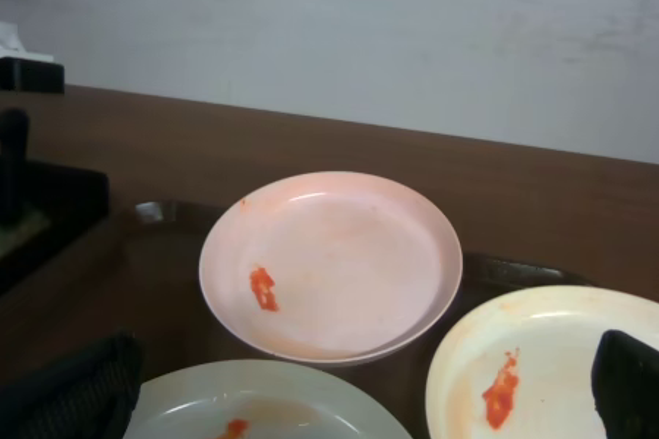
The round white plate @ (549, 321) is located 10 inches from the end effector's fingertips.
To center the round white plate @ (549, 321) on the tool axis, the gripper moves 5 inches right and 6 inches down.
